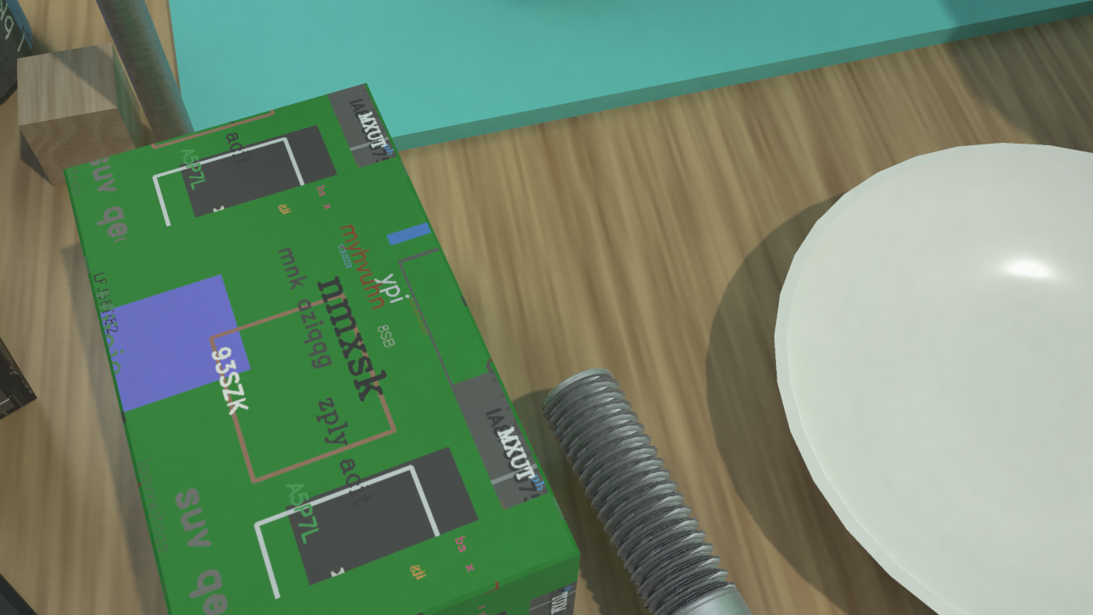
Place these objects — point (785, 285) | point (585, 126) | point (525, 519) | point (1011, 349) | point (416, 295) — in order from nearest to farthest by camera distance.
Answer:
point (525, 519) < point (416, 295) < point (785, 285) < point (1011, 349) < point (585, 126)

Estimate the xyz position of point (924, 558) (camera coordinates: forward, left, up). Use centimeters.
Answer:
(25.0, -8.8, -5.8)

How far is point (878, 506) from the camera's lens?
25.8 cm

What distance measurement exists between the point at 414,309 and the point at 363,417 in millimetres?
26

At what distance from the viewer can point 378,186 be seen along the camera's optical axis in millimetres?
238

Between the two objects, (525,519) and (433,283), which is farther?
(433,283)

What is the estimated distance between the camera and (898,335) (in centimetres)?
29.1

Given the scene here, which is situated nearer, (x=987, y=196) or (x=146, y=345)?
(x=146, y=345)

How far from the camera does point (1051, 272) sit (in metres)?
0.300

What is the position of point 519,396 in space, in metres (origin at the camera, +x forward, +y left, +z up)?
(0.285, 0.007, -0.024)

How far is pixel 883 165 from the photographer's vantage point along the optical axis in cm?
33.0

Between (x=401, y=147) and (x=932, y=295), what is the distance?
0.527ft

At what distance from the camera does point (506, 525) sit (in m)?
0.196

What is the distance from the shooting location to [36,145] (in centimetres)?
30.5

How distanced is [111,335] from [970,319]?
0.219 meters

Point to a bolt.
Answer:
[638, 499]

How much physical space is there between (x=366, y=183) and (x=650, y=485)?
0.092 meters

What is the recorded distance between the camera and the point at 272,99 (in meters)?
0.331
